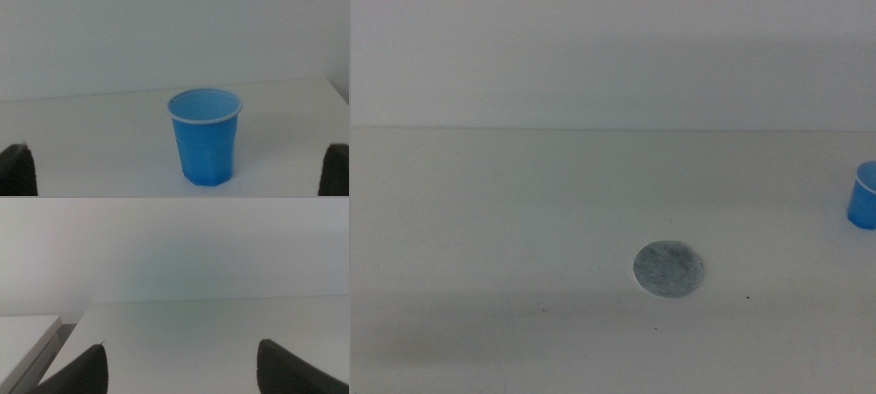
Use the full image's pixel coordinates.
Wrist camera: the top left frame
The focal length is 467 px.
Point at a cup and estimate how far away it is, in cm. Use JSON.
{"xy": [205, 137], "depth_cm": 41.0}
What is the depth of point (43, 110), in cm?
64.2
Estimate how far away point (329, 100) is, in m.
0.582
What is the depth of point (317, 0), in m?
0.608
